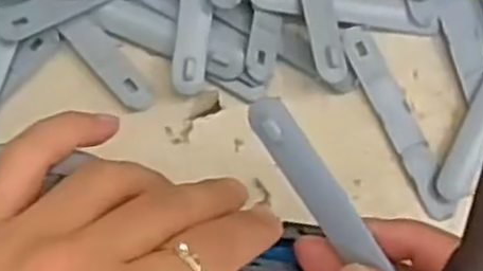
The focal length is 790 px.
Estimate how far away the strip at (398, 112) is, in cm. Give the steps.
Edge pixels: (350, 28), (449, 218)
True size ≈ 9.8 cm
Size in the image = √((449 - 350)² + (218 - 28)²) = 214 px
Distance = focal length · true size / size in the image = 790 · 9.8 / 214 = 36.2 cm
